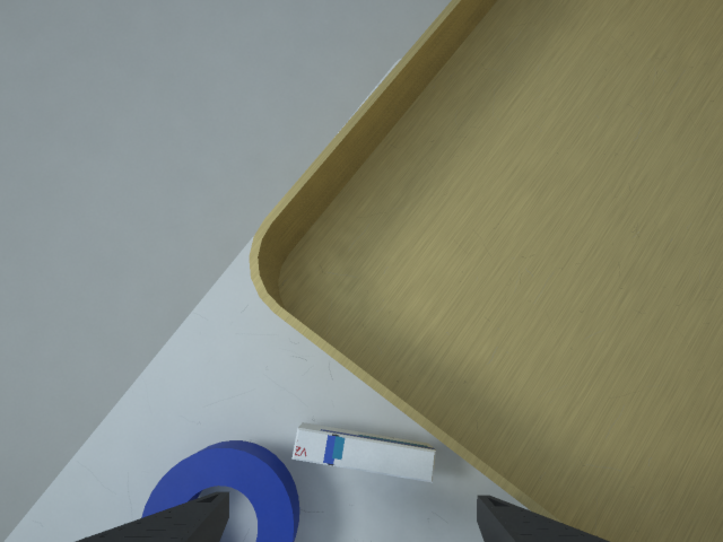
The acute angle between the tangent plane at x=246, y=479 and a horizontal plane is 0 deg.
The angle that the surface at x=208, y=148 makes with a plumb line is 90 deg.
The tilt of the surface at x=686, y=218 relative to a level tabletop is 0 deg.
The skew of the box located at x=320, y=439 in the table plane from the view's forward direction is 86 deg.
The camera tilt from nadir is 13 deg.
